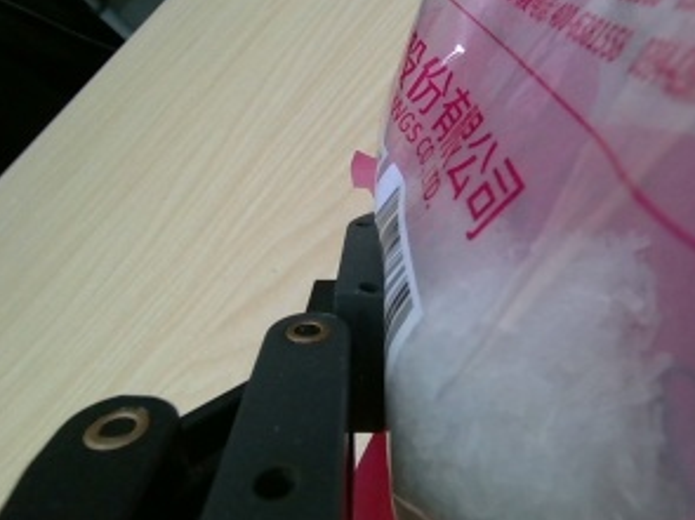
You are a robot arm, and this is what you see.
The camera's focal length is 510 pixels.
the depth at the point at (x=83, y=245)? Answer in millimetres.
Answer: Roughly 316 millimetres.
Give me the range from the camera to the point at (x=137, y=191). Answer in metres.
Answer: It's roughly 0.311 metres from the lens.
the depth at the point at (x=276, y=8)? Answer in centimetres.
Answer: The camera is 32.8 centimetres from the point at (x=276, y=8).
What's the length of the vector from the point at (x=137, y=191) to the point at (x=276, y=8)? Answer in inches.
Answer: They're about 5.6 inches apart.
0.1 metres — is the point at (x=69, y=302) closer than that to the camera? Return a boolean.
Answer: false
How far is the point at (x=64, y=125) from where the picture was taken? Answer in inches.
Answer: The depth is 17.1 inches.
